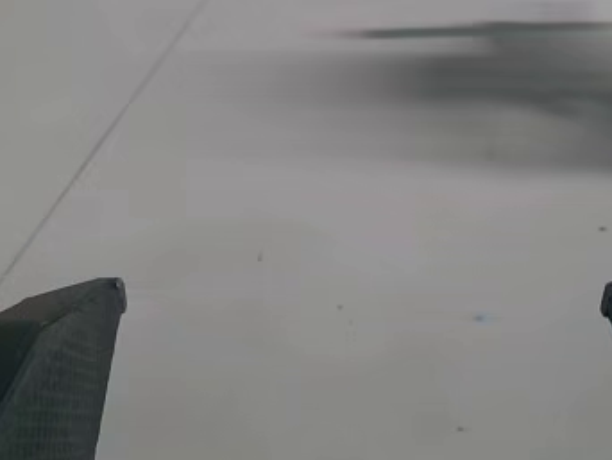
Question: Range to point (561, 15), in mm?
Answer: approximately 388 mm

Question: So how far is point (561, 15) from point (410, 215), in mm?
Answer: approximately 179 mm

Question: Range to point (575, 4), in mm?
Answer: approximately 395 mm

